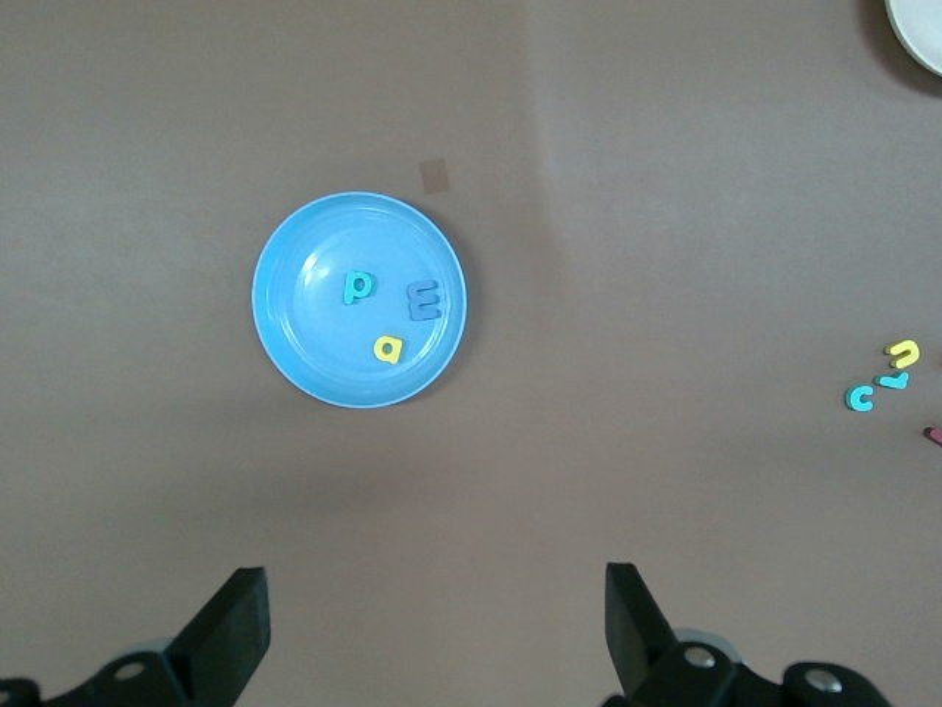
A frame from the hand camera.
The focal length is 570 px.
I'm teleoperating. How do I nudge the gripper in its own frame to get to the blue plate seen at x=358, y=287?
Left 4.0 inches, up 3.8 inches, forward 15.2 inches
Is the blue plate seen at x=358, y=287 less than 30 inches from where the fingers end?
Yes
